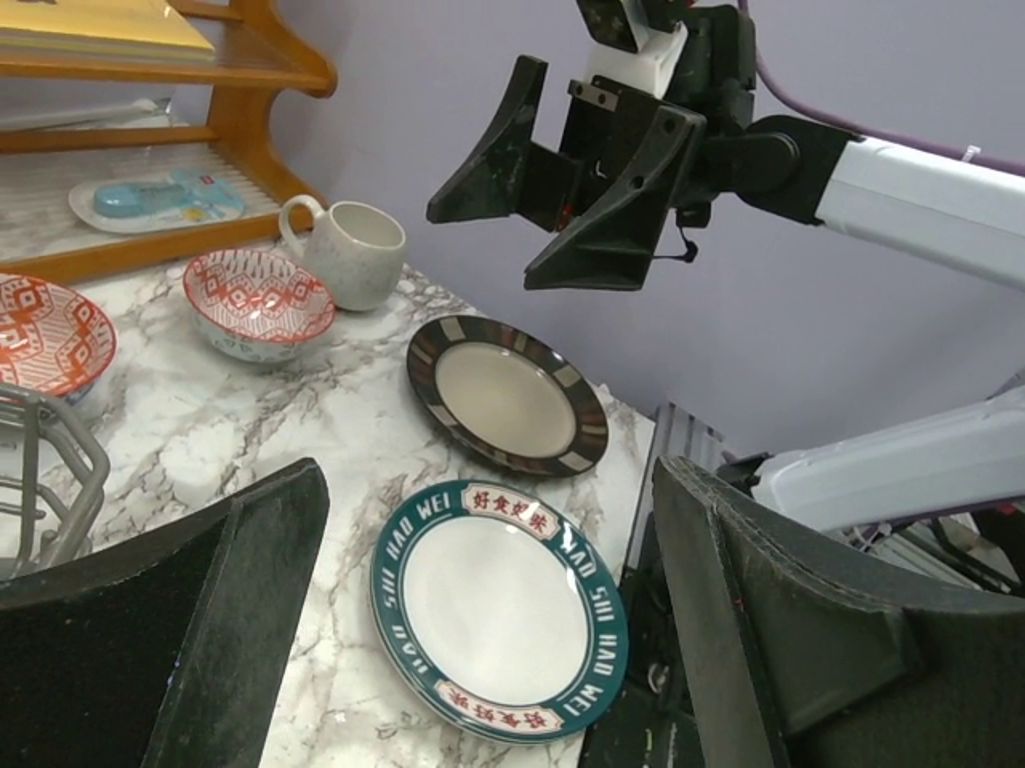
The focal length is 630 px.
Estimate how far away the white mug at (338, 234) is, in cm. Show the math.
Actual size ≈ 12.7 cm
Opposite edges: (302, 195), (391, 290)
Apparent size = √((391 − 302)² + (290 − 195)²) = 130 px
Depth = focal length × actual size ÷ apparent size = 630 × 12.7 ÷ 130 = 61.5 cm
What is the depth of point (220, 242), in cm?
60.3
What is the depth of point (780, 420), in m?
0.763
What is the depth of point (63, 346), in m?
0.427
